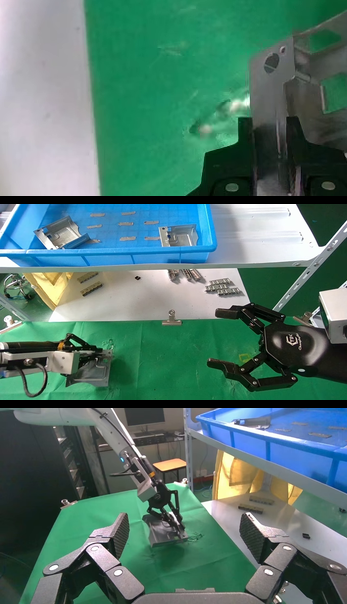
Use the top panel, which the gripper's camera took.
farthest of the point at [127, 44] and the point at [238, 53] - the point at [127, 44]
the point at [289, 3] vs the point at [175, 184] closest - the point at [289, 3]
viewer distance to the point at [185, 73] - 9.4 inches
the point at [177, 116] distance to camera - 9.5 inches
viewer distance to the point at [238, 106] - 8.4 inches
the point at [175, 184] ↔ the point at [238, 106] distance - 2.3 inches
